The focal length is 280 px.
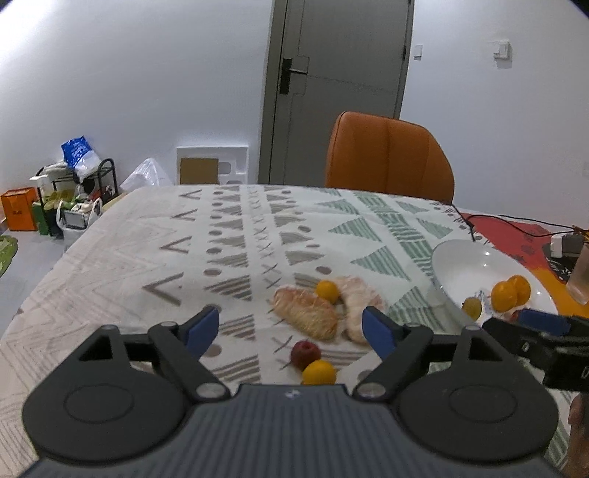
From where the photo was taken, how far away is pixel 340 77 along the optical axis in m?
1.43

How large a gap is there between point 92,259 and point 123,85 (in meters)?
1.62

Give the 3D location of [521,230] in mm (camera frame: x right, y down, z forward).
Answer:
(617, -40, 543)

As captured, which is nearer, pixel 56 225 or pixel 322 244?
pixel 322 244

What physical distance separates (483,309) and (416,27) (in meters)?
1.84

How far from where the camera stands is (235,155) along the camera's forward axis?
1602mm

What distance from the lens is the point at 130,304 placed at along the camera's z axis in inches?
9.12

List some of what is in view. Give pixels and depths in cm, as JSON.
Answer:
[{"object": "orange chair", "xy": [387, 154], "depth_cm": 79.7}, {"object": "patterned-cloth table", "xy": [228, 235], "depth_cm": 35.9}, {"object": "grey door", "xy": [339, 74], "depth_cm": 142.0}, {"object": "floor rack", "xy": [81, 191], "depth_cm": 139.1}]

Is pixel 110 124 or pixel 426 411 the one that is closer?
pixel 426 411

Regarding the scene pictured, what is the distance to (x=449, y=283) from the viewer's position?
301mm

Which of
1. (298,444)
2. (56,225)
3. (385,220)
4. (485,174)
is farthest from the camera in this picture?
(56,225)

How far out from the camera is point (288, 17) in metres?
1.19

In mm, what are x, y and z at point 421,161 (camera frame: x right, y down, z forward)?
(430, -278, 804)

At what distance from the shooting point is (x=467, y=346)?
7.4 cm

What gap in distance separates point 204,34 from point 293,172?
107.4 centimetres

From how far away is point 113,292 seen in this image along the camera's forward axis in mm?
239

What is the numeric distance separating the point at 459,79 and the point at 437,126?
309mm

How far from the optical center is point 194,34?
3.839ft
